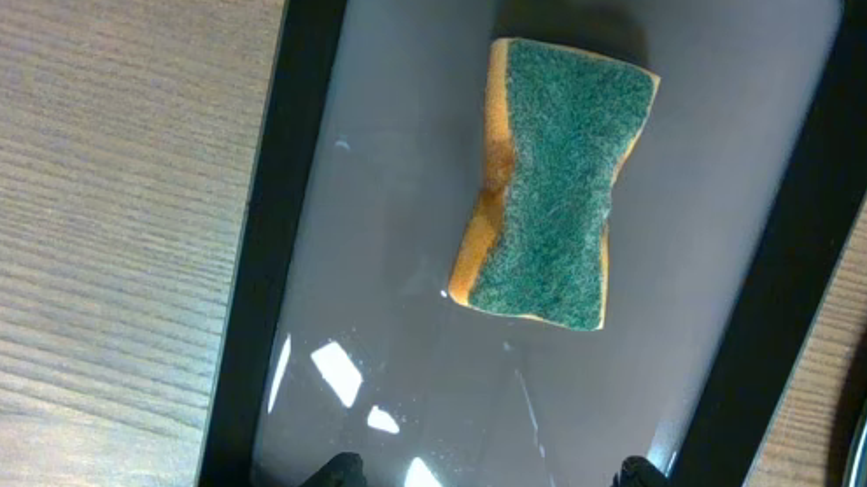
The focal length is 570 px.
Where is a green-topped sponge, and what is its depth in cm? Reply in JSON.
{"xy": [552, 188], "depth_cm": 18.5}
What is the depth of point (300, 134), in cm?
18.8
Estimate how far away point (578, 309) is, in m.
0.194
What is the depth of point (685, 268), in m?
0.224
